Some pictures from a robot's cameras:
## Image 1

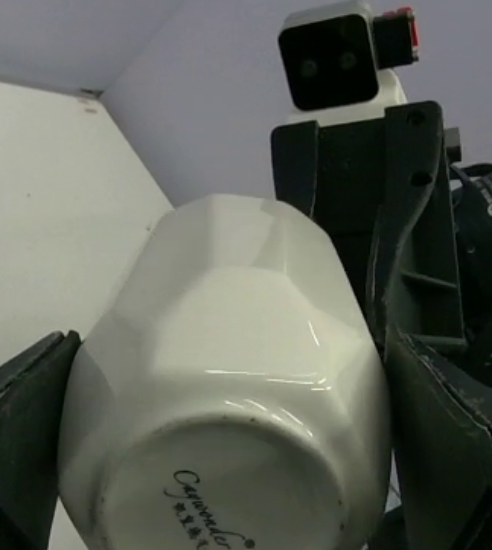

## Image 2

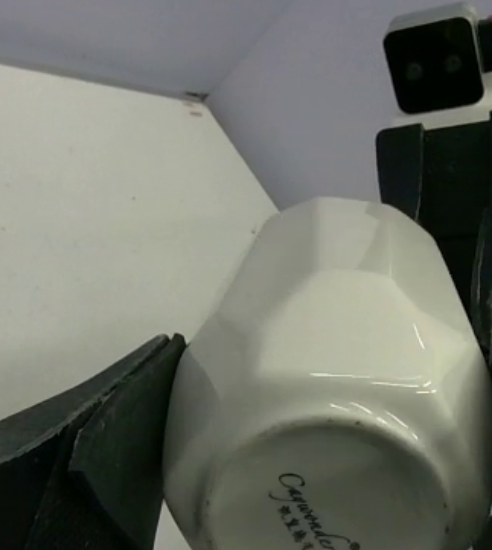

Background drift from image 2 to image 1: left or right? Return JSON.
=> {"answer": "left"}
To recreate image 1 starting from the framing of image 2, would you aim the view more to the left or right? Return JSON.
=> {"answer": "right"}
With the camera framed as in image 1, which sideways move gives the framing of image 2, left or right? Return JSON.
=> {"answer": "left"}
